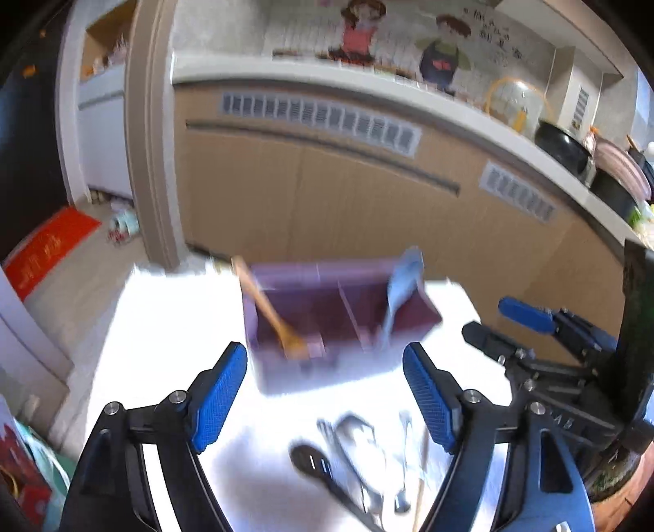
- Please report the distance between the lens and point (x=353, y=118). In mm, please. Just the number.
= 548
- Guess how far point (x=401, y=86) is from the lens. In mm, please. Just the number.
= 441
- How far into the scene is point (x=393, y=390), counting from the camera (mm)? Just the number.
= 281
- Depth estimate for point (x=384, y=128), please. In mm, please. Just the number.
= 544
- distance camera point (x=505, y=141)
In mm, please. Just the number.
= 437
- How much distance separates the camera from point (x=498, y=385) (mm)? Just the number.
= 303
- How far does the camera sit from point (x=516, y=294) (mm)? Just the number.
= 724
